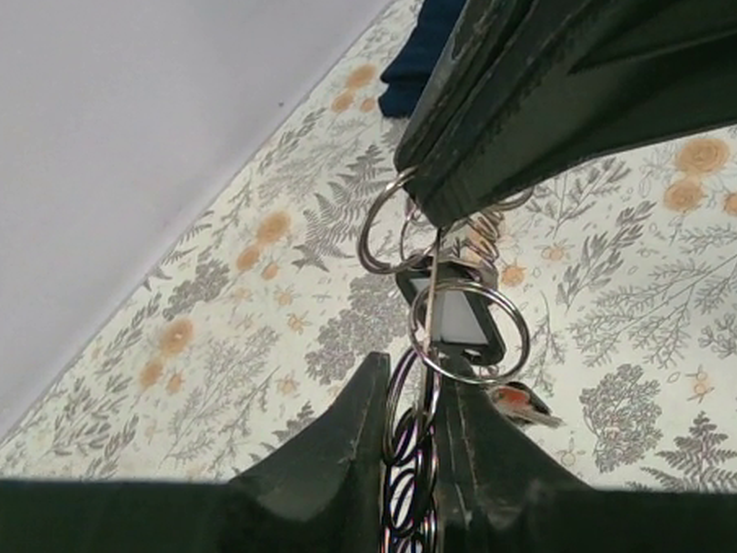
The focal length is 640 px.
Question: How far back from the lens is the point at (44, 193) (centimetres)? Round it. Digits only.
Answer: 65

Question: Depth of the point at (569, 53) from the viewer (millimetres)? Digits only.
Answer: 82

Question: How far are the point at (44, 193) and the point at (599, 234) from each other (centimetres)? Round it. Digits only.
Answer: 53

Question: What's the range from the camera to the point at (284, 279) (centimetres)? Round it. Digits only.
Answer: 62

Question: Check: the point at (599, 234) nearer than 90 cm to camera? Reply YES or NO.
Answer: YES.

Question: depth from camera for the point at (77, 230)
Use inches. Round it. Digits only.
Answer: 27

